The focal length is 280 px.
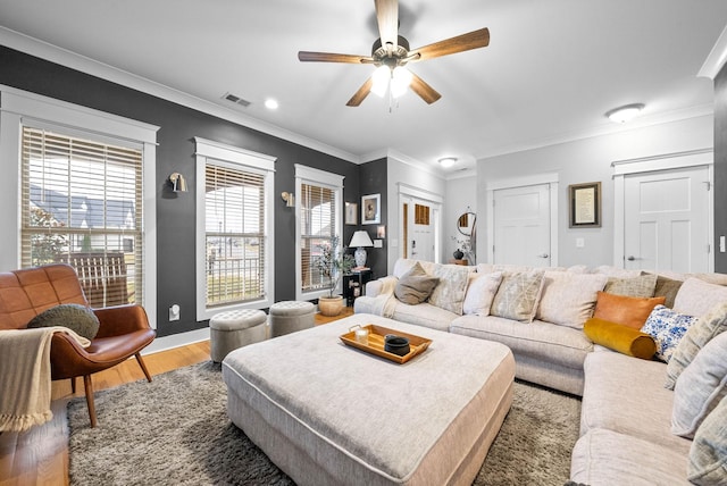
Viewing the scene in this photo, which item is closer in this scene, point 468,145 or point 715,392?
point 715,392

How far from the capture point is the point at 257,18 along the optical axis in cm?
203

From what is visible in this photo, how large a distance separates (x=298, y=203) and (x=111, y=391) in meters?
2.83

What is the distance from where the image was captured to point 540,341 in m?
2.07

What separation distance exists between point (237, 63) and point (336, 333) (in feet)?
8.19

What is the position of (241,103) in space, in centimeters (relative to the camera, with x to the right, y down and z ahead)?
(-141, -161, 327)

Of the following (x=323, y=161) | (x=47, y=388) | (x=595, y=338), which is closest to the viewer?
(x=47, y=388)

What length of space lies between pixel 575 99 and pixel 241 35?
11.2 ft

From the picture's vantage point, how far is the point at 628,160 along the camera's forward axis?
3658 mm

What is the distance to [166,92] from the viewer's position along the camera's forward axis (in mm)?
2945

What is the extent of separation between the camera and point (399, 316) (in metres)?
2.77

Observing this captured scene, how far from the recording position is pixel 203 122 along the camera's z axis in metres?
3.25

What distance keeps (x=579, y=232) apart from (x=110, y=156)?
5.67 metres

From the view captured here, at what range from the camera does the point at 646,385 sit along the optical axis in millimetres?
1327

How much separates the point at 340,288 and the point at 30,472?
372 centimetres

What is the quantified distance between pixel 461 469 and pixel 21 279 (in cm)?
289

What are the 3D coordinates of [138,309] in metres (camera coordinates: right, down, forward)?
(-1.80, 0.53, 2.26)

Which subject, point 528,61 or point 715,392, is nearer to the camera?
point 715,392

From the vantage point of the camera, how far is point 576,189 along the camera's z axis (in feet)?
13.2

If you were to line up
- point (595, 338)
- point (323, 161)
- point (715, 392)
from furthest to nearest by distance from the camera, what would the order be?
point (323, 161) > point (595, 338) > point (715, 392)

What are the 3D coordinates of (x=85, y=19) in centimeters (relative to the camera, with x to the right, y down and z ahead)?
(-200, -161, 204)

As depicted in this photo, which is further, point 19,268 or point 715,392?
point 19,268

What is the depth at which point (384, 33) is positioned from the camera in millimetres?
1820
